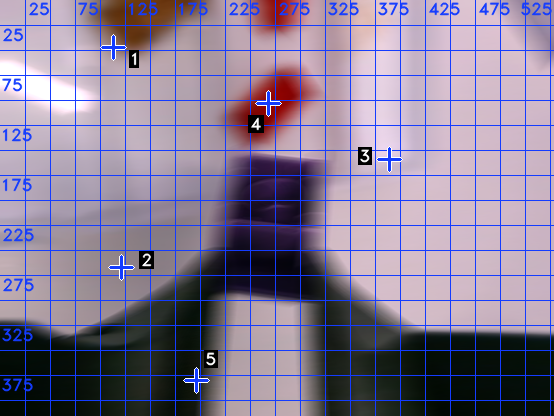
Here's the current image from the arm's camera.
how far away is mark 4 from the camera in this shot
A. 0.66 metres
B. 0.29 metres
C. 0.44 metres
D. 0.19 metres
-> B.
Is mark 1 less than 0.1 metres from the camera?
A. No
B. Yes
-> A.
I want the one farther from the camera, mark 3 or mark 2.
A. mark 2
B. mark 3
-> B.
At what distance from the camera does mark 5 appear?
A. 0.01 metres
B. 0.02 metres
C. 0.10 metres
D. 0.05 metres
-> C.
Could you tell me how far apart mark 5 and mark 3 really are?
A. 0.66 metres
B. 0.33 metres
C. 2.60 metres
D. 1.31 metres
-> B.
